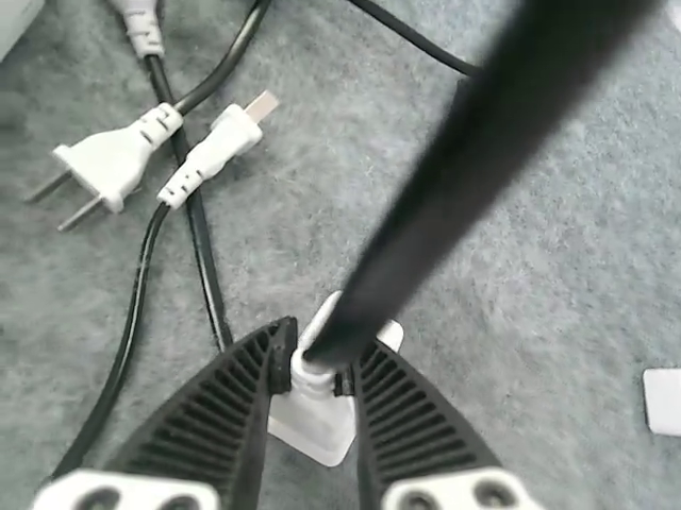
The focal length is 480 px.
is the spot at [412, 78] behind the white plug near [112, 159] depth-wise
Write 1 for yes and 0 for no.
Answer: 1
Say whether the spot at [545, 288] is located less than 40cm from the camera that shot this. Write 1 for yes and 0 for no.
Answer: 1
Estimate the camera's range to the spot at [288, 305]. No need to be exact.
Answer: 17cm.
I need to know which of the spot at [88, 489] and the spot at [526, 395] is farther from the camera.
Answer: The spot at [526, 395].
How long would a straight line from the spot at [526, 395] to the spot at [412, 78] be? No need to be exact.
Answer: 14cm.
How far from the camera would you say the spot at [653, 52] is? No need to be exact.
Answer: 30cm.
